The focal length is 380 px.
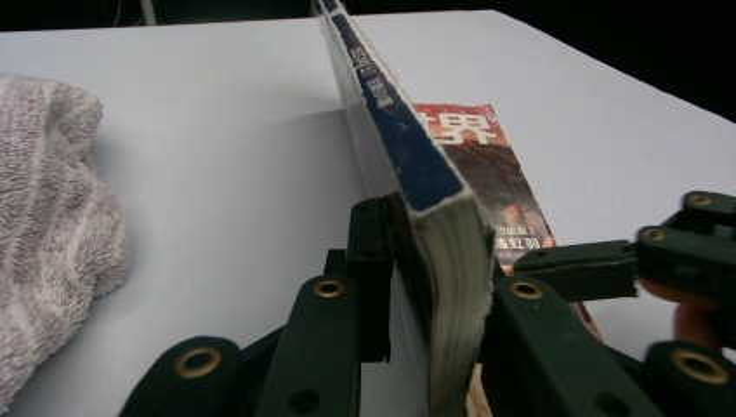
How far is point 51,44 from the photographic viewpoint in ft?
0.985

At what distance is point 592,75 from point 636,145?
0.153m

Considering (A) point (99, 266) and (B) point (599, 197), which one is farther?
(B) point (599, 197)

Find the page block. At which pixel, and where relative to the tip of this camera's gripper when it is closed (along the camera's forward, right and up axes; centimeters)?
[440, 261], offset (-6.0, 0.1, 0.0)

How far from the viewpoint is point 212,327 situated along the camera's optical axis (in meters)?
0.156

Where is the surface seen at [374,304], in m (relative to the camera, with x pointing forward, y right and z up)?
(0.080, 0.001, -0.020)

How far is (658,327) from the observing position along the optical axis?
7.51 inches

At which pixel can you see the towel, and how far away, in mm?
[52,235], 153 mm

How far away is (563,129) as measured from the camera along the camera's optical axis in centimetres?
33.2

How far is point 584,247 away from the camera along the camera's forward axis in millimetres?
122

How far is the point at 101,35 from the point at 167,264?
270 mm

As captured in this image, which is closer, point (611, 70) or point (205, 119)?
point (205, 119)

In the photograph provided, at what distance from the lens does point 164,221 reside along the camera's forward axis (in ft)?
0.628

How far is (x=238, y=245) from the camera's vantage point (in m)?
0.188

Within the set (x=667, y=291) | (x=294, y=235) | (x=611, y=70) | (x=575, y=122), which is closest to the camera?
(x=667, y=291)

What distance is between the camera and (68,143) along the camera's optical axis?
0.175 meters

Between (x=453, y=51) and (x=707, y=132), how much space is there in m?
0.270

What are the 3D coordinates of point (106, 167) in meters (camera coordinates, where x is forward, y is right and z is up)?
(0.212, -0.148, 0.023)

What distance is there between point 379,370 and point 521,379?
0.317 feet
